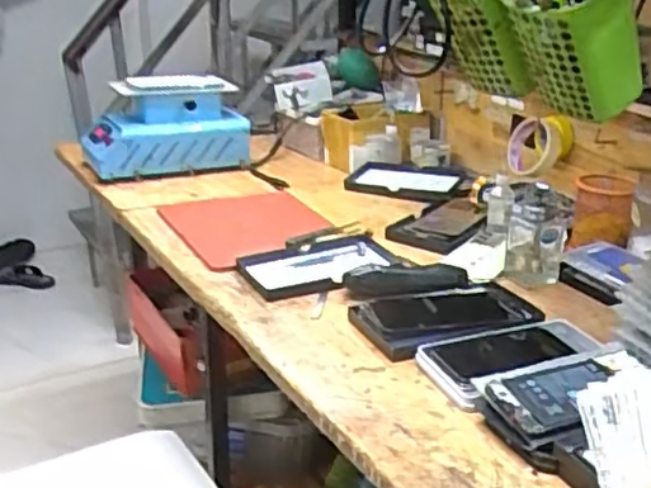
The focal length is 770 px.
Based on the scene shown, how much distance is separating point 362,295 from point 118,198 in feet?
1.42

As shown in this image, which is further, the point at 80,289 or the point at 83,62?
the point at 80,289

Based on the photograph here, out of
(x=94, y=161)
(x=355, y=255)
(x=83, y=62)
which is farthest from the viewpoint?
(x=83, y=62)

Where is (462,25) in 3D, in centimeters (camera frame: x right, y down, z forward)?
(12.4, -19.6, 69.6)

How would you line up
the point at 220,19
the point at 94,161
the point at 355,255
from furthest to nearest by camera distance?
the point at 220,19, the point at 94,161, the point at 355,255

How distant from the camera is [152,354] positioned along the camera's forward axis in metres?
1.44

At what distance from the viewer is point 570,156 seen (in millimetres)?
1092

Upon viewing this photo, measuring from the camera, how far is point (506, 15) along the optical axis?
640 millimetres

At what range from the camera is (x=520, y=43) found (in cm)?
64.4

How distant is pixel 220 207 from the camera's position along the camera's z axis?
1130 millimetres

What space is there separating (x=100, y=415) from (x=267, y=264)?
1006 mm

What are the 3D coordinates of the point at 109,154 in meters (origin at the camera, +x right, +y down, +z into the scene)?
(-0.309, -0.129, 1.185)

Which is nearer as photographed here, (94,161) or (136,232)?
(136,232)

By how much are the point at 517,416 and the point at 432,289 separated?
269 mm

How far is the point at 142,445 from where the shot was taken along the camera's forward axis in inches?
41.66

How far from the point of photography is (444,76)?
4.180 feet

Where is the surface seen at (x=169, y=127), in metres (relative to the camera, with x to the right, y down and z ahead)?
(-0.231, -0.175, 1.221)

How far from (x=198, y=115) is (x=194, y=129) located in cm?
2.2

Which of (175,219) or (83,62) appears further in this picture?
(83,62)

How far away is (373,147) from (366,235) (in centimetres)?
31.6

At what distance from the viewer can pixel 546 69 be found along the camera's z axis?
2.092ft

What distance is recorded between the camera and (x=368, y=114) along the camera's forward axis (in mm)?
1324

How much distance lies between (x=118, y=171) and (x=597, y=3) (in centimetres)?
80.5
